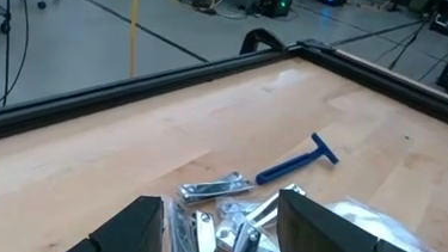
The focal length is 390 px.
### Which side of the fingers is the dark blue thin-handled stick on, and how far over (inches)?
4.3 inches right

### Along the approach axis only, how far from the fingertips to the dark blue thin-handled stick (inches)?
roughly 10.4 inches

